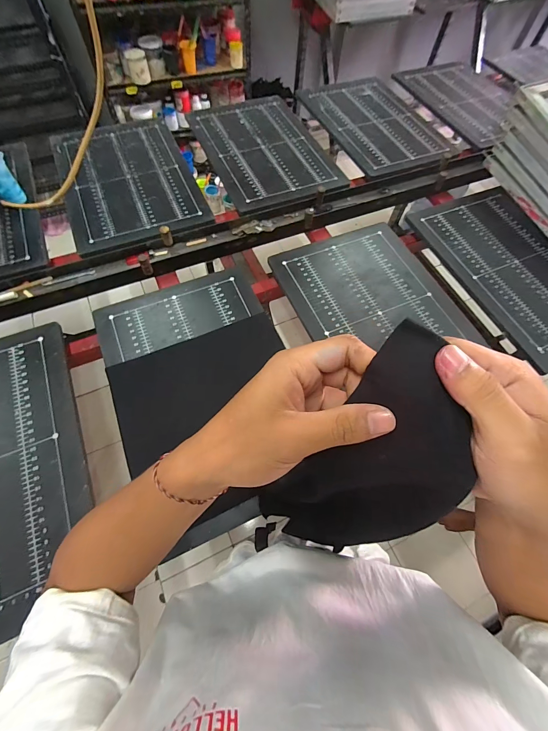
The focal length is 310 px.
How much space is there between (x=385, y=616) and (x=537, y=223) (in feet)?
3.694

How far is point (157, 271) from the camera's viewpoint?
829 mm

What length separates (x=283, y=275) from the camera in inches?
33.20

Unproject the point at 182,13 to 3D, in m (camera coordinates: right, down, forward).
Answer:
(-0.432, -1.669, 1.468)

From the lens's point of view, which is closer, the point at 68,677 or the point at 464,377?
the point at 464,377

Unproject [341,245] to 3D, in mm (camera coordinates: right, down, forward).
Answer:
(195, -349, 897)

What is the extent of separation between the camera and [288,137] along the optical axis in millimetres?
1107

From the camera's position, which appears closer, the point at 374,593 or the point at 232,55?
the point at 374,593

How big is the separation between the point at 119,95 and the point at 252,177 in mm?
1244

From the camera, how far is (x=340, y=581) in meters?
0.369

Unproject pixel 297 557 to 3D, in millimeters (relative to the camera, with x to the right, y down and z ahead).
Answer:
(31, 252, 407)

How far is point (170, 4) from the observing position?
1423 millimetres

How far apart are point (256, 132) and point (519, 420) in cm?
129.9

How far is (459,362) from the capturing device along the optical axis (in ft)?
0.538

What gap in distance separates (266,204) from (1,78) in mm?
1640

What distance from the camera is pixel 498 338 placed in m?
0.759

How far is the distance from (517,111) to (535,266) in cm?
42.7

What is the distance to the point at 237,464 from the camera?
178 mm

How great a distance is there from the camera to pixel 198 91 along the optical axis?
1.864 meters

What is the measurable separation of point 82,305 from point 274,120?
128.0cm

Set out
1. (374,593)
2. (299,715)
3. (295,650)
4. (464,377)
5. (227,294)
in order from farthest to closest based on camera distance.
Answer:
(227,294) → (374,593) → (295,650) → (299,715) → (464,377)

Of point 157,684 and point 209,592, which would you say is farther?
point 209,592

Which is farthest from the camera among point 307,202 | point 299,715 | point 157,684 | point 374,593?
point 307,202
